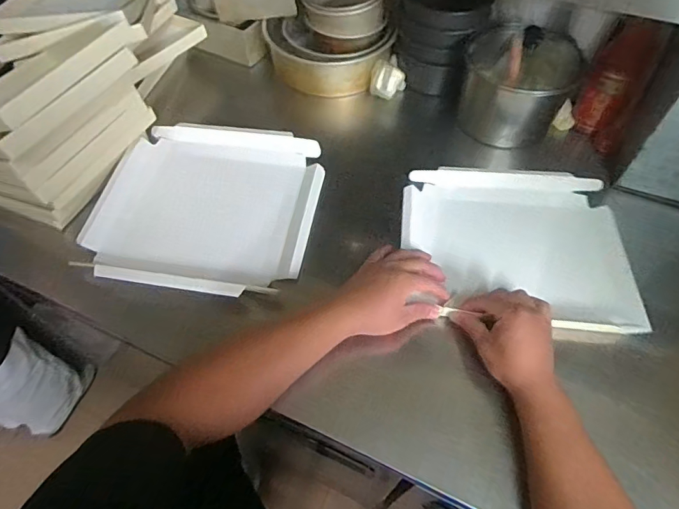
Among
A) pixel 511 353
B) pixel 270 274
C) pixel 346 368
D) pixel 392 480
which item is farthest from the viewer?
pixel 392 480

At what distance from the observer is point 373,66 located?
818mm

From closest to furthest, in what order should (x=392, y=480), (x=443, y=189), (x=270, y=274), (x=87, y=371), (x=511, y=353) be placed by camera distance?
(x=511, y=353) → (x=270, y=274) → (x=443, y=189) → (x=392, y=480) → (x=87, y=371)

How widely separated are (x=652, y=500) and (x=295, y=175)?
0.64 m

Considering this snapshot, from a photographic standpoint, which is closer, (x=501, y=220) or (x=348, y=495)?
(x=501, y=220)

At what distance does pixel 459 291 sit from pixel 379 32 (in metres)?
0.53

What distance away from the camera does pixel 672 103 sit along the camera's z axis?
59.7 cm

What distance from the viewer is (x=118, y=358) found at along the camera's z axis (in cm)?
138.1

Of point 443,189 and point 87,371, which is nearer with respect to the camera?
point 443,189

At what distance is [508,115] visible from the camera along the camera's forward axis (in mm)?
770

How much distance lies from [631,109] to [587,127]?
0.07m

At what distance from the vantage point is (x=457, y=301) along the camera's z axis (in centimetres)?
61.3

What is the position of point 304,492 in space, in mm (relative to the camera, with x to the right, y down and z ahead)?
(-92, 617, 1145)

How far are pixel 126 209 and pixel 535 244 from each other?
0.63 metres

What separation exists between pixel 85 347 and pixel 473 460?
116.5cm

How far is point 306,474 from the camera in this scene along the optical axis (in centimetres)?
115.6

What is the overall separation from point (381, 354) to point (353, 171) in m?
0.48

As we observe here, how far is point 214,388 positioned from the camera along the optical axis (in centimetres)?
48.6

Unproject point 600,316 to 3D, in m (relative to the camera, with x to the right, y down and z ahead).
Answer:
(0.349, 0.083, 0.593)

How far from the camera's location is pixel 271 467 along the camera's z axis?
1156 mm

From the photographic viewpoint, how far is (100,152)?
25.90 inches

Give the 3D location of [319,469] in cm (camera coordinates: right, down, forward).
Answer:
(-5.3, 56.3, 115.7)

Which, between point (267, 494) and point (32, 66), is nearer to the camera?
point (32, 66)
